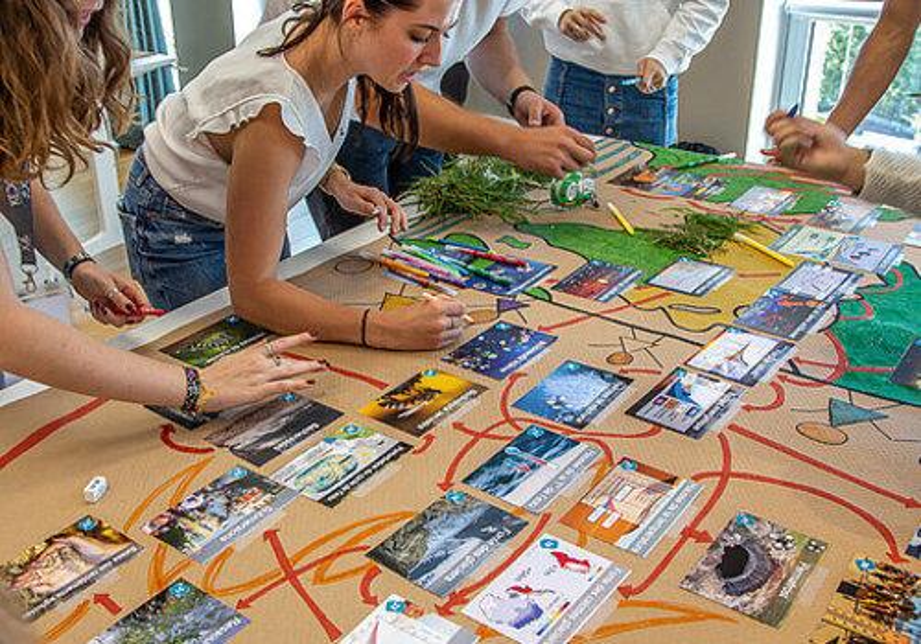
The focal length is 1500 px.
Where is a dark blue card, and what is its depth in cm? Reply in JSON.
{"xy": [573, 394], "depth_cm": 184.5}
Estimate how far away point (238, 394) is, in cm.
180.3
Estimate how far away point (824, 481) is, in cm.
170.0
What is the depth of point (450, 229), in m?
2.305
